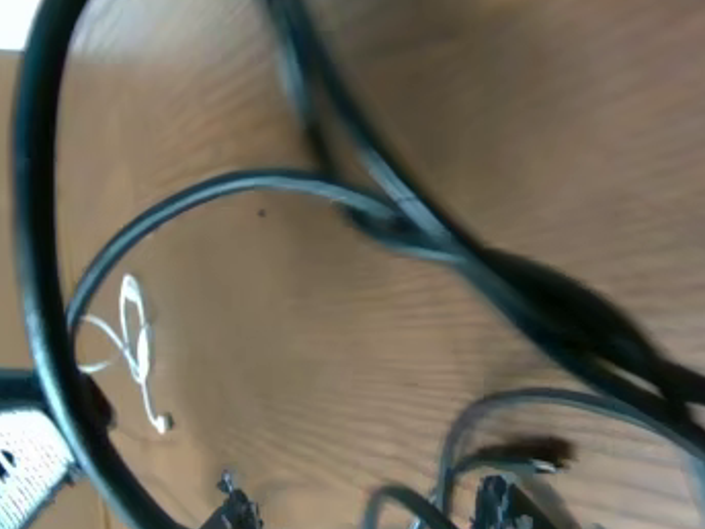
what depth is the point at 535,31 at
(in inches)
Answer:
8.0 inches
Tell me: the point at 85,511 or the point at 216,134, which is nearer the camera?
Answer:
The point at 216,134
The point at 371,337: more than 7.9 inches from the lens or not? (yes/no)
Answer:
Yes
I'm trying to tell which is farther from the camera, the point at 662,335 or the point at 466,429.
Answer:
The point at 466,429
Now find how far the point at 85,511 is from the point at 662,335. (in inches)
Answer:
37.9 inches
